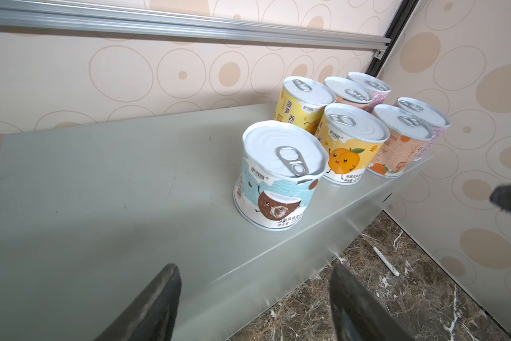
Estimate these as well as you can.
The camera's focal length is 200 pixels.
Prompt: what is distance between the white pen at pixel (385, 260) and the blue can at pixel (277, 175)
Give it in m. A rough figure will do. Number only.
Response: 0.61

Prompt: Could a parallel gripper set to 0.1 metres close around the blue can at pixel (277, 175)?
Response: yes

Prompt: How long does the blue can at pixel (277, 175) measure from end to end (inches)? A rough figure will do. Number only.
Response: 4

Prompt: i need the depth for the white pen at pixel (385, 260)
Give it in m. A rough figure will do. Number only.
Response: 0.58

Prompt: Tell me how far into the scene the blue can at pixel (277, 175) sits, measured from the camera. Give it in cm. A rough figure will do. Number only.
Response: 15

